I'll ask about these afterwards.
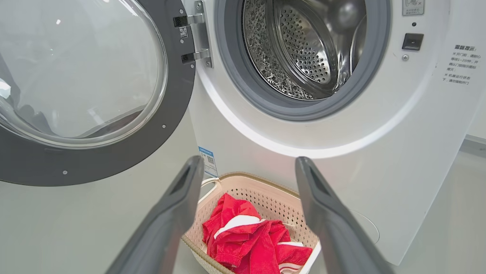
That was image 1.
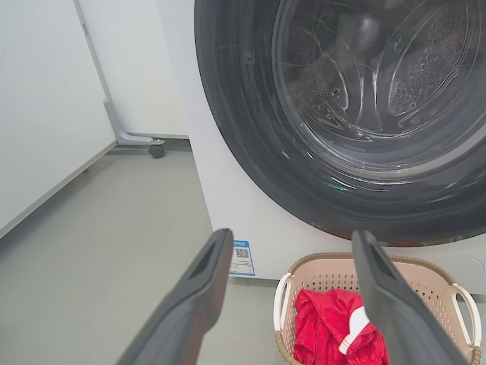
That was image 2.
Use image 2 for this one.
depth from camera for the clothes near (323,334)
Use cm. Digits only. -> 41.8
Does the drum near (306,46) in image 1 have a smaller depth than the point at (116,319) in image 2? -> no
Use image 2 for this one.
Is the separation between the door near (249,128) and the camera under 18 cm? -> no
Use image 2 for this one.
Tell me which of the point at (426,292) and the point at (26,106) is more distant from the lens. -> point at (26,106)
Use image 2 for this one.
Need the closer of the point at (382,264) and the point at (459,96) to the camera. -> point at (382,264)
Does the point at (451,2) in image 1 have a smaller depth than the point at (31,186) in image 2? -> yes
